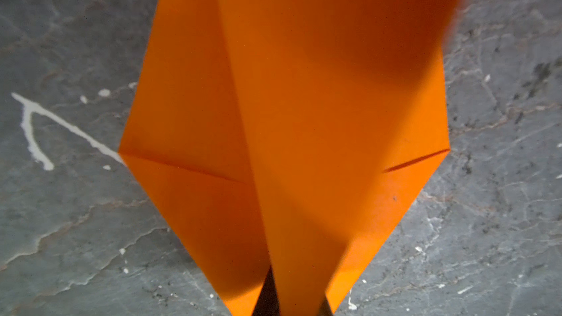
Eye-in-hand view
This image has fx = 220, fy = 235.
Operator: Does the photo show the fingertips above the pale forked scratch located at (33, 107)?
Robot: no
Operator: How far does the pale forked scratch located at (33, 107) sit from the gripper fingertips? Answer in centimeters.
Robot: 10.6 centimeters
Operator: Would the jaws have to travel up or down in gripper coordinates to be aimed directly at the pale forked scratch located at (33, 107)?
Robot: up
